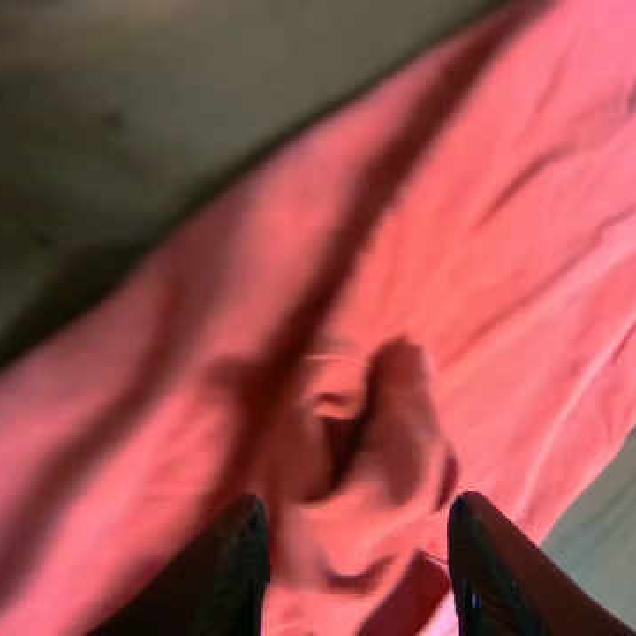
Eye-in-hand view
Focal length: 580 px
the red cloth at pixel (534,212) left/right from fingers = right by 6.6 centimetres
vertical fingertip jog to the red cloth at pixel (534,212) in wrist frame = up by 1.4 centimetres
